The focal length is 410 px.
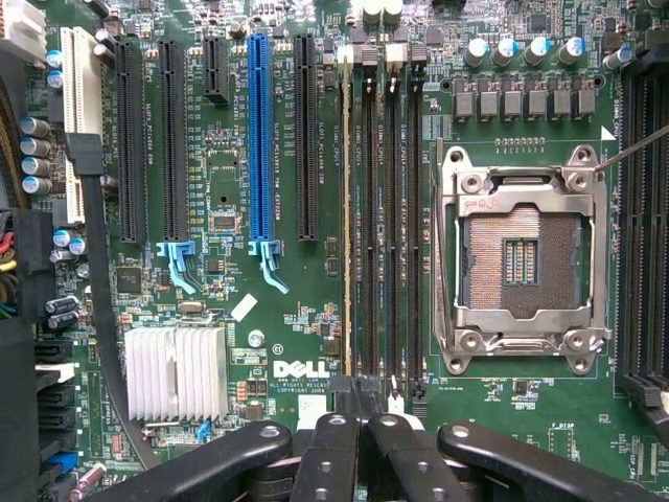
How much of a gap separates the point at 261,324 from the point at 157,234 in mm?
66

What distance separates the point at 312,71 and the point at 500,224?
10.8cm

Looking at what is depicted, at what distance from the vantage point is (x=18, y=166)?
0.627ft

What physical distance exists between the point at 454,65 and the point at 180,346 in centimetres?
17.8

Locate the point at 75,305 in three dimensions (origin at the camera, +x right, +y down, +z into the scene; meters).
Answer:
(-0.126, 0.024, 0.199)

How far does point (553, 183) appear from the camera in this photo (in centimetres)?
18.1

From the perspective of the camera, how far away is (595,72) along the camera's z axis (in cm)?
18.1

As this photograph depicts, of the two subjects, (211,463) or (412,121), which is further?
(412,121)

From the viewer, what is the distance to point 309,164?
183 millimetres

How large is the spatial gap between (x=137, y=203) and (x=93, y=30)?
0.281 ft

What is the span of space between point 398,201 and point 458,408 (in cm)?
10.0

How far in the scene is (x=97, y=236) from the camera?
0.184 m

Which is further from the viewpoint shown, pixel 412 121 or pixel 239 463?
pixel 412 121

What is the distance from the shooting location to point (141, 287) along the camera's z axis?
0.197m

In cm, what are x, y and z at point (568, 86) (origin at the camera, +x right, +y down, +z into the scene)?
(10.5, -7.6, 18.2)

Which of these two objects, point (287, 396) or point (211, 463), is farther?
point (287, 396)

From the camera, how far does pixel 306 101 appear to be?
184 mm

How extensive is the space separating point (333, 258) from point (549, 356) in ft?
0.356

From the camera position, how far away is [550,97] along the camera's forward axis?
0.589 feet

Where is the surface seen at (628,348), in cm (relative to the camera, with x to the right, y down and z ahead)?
(13.2, 4.1, 18.2)

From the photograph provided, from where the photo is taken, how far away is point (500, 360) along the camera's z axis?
189mm
